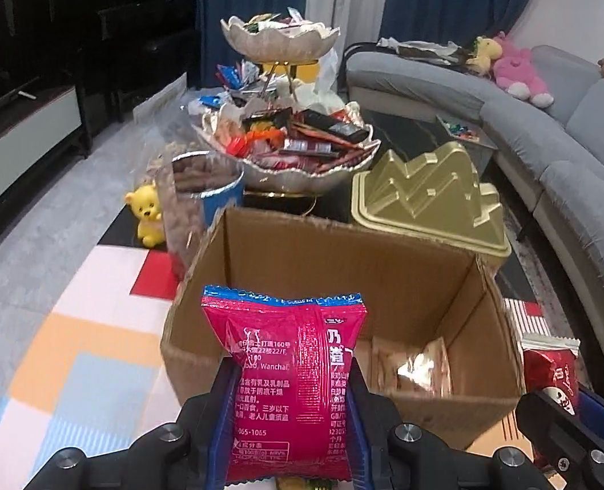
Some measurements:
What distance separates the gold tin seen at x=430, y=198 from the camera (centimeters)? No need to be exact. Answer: The gold tin seen at x=430, y=198 sits about 37 cm away.
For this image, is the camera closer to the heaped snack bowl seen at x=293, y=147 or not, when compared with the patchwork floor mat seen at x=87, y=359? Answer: No.
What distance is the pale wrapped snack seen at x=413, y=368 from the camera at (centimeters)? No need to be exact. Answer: About 29 cm.
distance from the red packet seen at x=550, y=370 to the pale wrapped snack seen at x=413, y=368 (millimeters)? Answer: Roughly 199 mm.
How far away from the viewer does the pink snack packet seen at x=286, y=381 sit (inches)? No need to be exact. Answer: Around 4 in.
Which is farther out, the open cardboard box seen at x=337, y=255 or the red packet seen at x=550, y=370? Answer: It's the open cardboard box.
